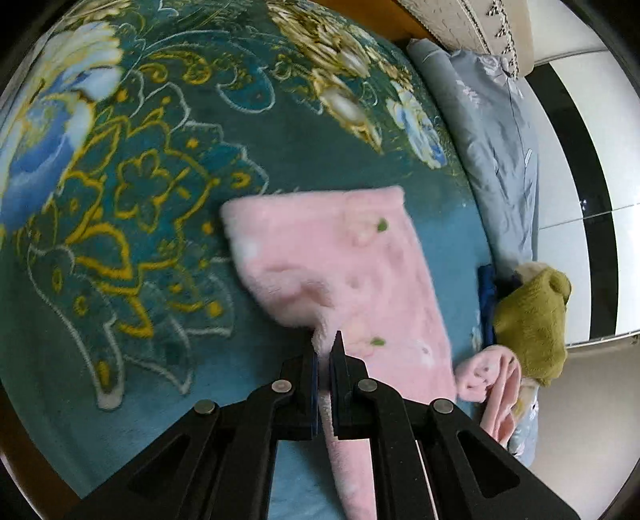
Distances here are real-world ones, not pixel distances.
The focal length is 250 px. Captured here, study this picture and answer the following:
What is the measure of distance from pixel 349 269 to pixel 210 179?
10.9cm

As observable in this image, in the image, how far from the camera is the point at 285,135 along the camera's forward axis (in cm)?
17.2

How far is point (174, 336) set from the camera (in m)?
0.10

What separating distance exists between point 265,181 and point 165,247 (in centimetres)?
7.8

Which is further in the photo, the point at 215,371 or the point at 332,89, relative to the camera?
the point at 332,89

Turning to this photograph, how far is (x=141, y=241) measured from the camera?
0.10 metres

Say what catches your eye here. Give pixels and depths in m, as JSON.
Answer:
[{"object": "pink fleece garment", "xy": [344, 260], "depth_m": 0.169}, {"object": "grey-blue flowered duvet", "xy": [492, 132], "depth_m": 0.517}, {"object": "teal floral blanket", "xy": [140, 180], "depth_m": 0.099}]

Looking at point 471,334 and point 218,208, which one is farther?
point 471,334

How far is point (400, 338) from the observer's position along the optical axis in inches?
7.62

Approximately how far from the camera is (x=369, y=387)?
0.07 m

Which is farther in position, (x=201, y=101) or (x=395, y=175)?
(x=395, y=175)

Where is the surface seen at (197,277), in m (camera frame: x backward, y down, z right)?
(-0.116, 0.002, -0.062)

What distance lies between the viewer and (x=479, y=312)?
38.6 centimetres

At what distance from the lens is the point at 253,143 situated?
15.1cm

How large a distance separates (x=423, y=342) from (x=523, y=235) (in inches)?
29.88

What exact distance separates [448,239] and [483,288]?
6.40 inches

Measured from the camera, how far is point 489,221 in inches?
19.65

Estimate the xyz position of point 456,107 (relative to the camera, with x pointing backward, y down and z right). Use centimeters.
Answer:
(-46.0, -43.5, 36.2)
